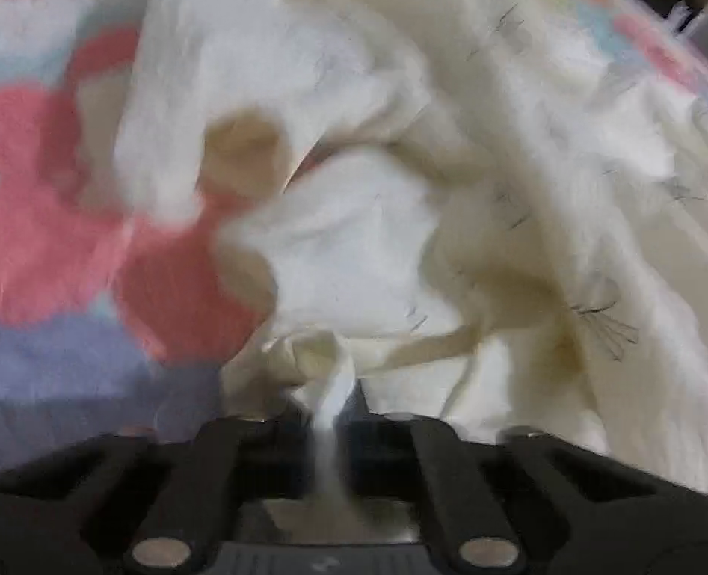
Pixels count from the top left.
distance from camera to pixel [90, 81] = 0.20 meters
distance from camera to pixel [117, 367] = 0.15 meters
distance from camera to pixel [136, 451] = 0.09 meters
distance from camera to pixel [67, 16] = 0.21 meters
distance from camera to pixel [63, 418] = 0.14 meters
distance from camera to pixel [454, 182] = 0.20 meters
